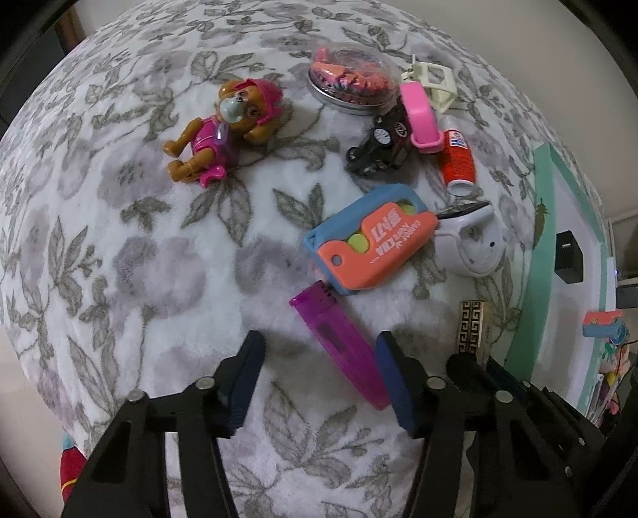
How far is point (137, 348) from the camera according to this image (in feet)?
0.357

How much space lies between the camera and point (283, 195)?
0.135m

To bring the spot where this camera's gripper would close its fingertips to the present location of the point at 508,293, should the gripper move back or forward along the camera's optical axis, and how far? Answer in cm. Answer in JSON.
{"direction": "forward", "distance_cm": 2.4}

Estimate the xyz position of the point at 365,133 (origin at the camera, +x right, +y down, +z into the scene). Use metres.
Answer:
(0.033, -0.099, 0.151)

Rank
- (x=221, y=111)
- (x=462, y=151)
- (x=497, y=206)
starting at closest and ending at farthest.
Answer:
1. (x=221, y=111)
2. (x=462, y=151)
3. (x=497, y=206)

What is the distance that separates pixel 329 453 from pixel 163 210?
17.6cm

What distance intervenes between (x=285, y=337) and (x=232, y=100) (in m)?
0.134

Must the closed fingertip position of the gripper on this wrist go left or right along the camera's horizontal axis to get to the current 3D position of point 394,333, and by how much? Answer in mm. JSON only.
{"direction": "right", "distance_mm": 45}

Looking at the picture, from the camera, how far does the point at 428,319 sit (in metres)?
0.139

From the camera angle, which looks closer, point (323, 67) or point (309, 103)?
point (323, 67)

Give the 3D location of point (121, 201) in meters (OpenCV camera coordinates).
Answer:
(-0.129, -0.047, 0.117)

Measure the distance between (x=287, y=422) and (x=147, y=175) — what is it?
0.174 m

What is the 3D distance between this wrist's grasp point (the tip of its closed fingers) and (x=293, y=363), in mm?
19

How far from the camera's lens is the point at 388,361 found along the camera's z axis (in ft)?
0.326

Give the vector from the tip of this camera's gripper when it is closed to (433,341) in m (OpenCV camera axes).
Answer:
(0.073, 0.008, 0.007)

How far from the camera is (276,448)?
11.4cm

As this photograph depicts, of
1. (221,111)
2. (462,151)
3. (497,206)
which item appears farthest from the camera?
(497,206)

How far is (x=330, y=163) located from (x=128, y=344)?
166mm

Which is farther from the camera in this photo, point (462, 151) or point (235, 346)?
point (462, 151)

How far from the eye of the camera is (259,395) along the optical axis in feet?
0.387

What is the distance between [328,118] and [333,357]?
0.154 metres

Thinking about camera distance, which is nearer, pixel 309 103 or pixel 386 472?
pixel 386 472

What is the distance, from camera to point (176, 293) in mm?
118

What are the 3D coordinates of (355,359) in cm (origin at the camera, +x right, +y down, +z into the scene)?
(1.9, 4.4, 12.1)

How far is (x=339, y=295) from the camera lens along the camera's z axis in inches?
5.19

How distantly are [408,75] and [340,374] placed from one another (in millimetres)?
242

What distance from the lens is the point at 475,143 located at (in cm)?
17.1
